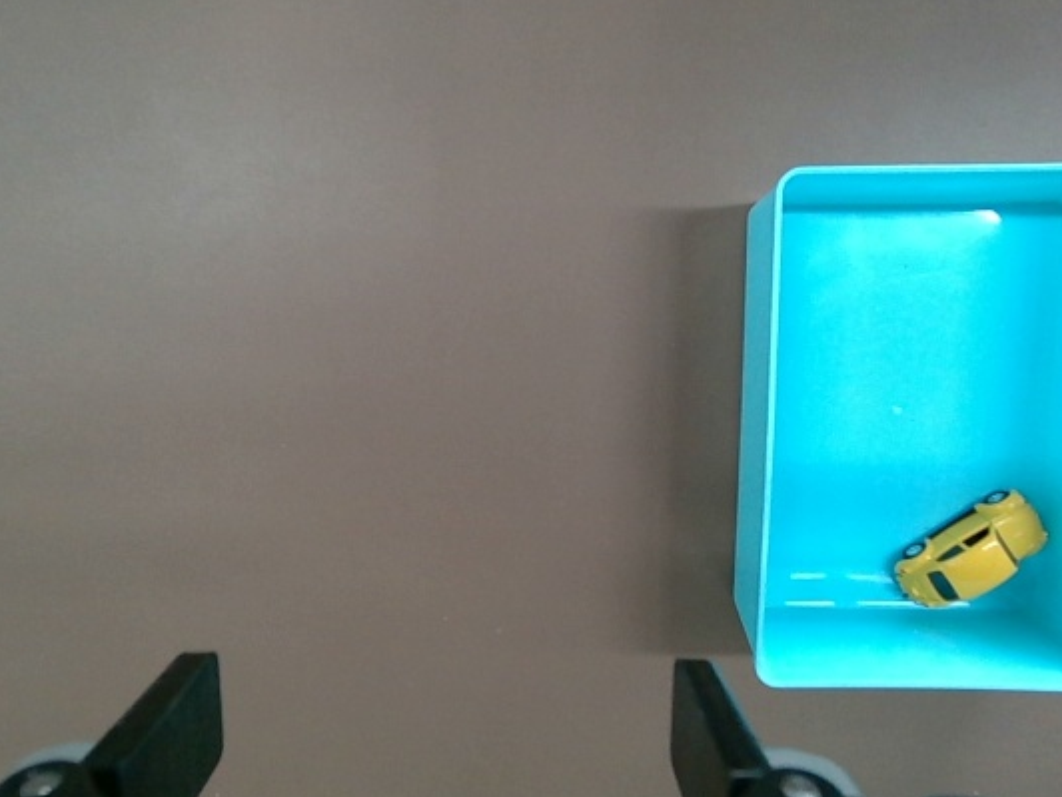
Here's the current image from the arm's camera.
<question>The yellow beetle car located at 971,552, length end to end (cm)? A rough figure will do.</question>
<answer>10 centimetres</answer>
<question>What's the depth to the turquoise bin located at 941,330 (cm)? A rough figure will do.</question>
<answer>55 centimetres</answer>
